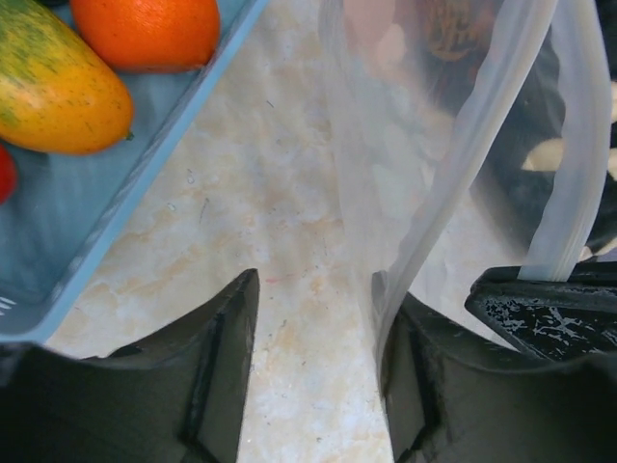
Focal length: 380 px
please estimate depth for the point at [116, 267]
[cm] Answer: About 23.7 centimetres from the camera.
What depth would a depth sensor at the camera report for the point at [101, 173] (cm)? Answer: 23.3 centimetres, roughly.
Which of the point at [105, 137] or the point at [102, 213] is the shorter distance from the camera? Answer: Going with the point at [105, 137].
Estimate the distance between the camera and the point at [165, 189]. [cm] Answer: It's 25.6 centimetres away.
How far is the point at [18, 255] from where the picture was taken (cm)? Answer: It's about 20.9 centimetres away.
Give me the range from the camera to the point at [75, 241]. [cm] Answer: Estimated at 22.3 centimetres.
